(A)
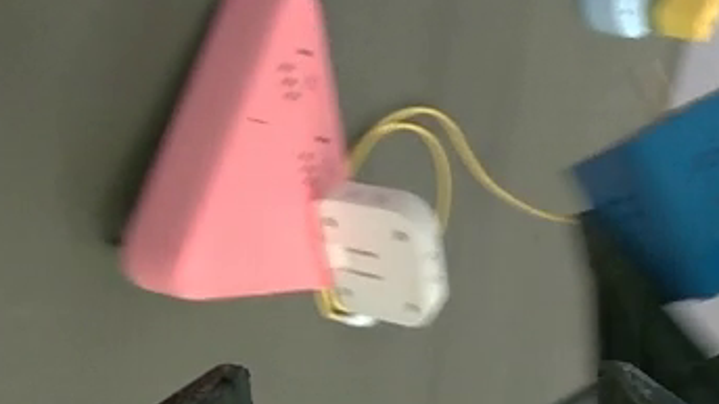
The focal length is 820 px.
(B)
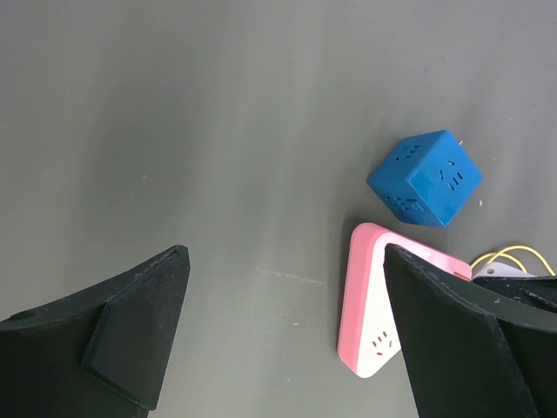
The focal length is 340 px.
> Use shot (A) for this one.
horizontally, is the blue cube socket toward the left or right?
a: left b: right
b: right
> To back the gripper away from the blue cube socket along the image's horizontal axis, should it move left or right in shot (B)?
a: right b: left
b: left
